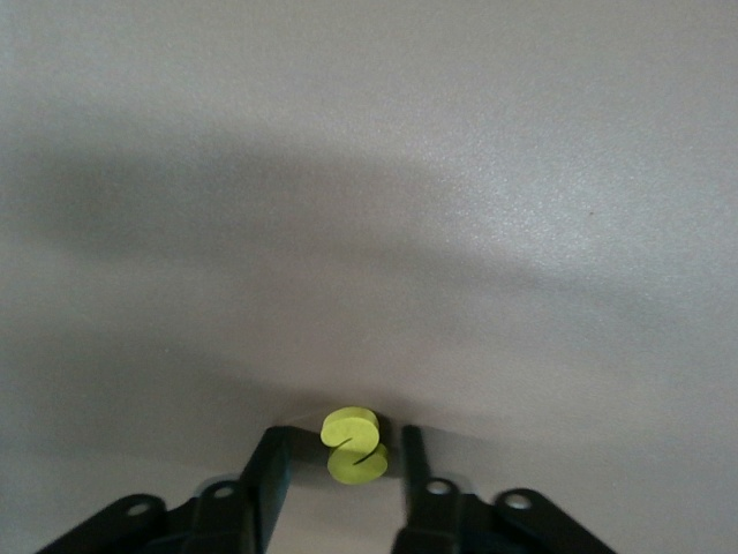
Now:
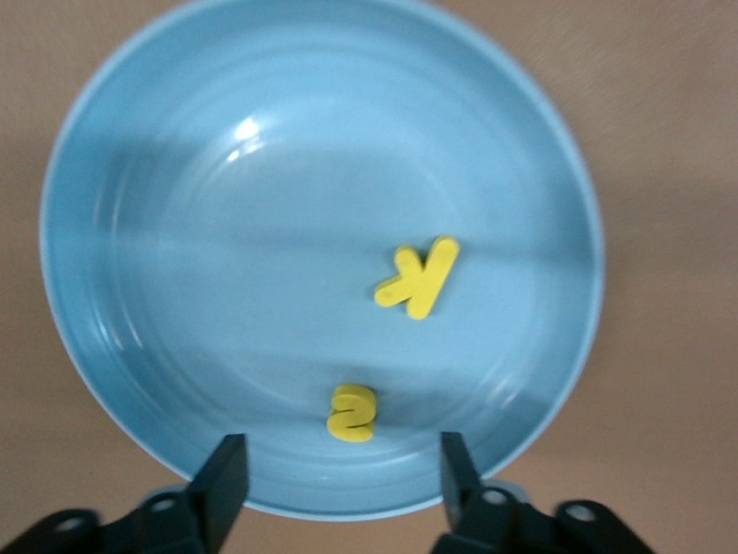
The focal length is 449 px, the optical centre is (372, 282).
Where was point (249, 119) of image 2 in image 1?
out of view
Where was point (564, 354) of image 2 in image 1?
out of view
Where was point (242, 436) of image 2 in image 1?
on the gripper
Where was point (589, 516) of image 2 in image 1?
on the gripper
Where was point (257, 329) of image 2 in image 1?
out of view
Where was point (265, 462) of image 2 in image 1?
out of view
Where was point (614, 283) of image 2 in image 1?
out of view
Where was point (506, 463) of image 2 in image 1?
out of view
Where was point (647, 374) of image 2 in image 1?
out of view
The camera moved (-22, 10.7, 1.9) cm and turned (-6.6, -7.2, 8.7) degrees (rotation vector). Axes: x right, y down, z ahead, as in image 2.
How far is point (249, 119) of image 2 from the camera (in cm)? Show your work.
Same point in image 1: out of view, so can't triangulate
Estimated depth ~ 15.9 cm
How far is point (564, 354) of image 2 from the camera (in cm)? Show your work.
Same point in image 1: out of view, so can't triangulate
Estimated depth ~ 16.4 cm
